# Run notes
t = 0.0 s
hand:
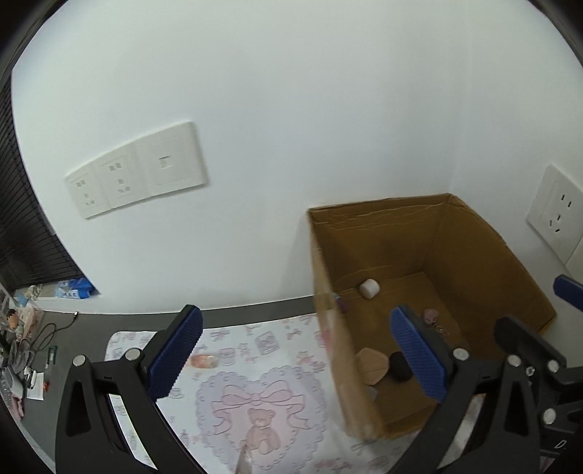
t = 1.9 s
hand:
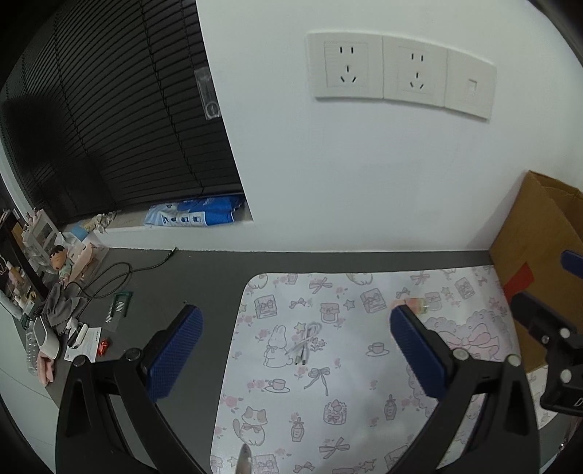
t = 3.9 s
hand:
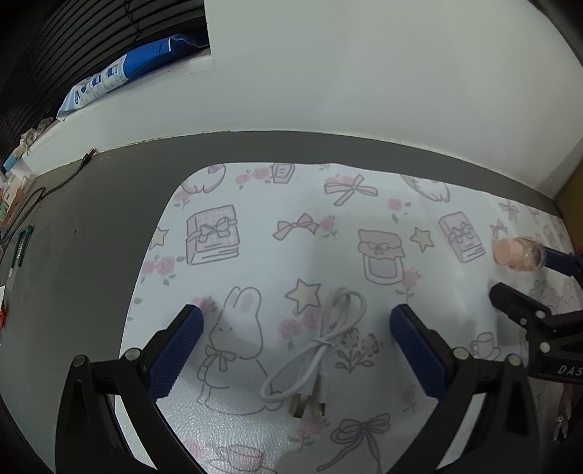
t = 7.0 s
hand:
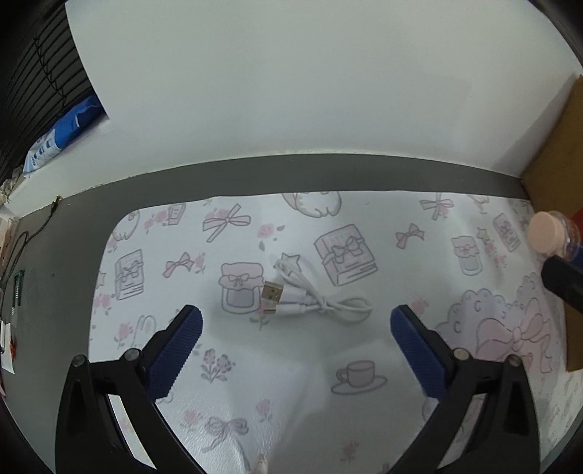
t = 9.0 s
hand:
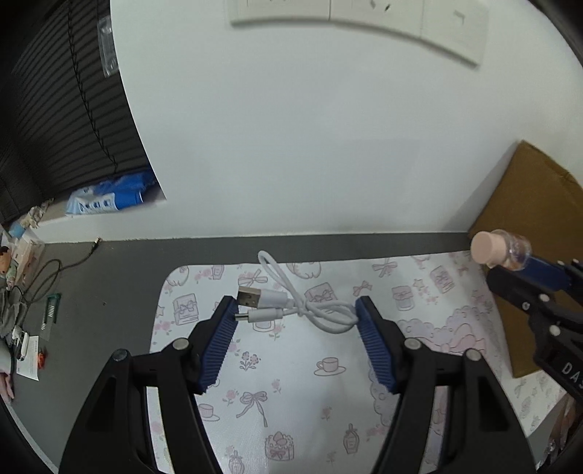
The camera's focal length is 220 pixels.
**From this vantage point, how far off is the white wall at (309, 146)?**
Roughly 0.223m.

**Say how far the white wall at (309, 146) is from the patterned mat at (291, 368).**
Roughly 0.243m.

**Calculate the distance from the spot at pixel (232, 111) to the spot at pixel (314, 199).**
Roughly 0.150m.

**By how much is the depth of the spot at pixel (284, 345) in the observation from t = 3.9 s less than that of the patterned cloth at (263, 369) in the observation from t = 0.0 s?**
0.241m.

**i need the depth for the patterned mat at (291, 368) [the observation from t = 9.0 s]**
Roughly 0.222m.

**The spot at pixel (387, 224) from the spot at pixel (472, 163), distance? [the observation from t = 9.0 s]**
Roughly 0.165m.

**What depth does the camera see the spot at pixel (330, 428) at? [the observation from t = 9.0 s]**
Roughly 0.176m.

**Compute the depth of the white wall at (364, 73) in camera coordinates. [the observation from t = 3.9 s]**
Roughly 0.139m.

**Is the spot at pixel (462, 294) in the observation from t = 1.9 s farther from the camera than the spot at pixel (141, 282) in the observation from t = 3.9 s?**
Yes.

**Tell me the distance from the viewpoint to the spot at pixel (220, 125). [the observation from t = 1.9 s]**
Roughly 0.304m.

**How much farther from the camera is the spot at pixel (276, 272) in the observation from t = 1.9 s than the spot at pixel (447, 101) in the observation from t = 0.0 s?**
0.193m.

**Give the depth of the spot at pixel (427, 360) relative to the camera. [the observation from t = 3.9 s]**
Roughly 0.066m.

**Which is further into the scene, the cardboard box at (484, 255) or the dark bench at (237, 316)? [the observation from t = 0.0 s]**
The dark bench.

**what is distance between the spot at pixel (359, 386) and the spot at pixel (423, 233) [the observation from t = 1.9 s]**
Roughly 0.285m.

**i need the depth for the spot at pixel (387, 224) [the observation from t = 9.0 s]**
Roughly 0.327m.

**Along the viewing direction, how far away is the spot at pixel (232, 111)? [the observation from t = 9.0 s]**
Roughly 0.185m.

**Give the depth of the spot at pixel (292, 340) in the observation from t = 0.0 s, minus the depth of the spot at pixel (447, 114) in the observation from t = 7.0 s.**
0.236m.

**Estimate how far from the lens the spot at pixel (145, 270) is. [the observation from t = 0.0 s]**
Roughly 0.348m.

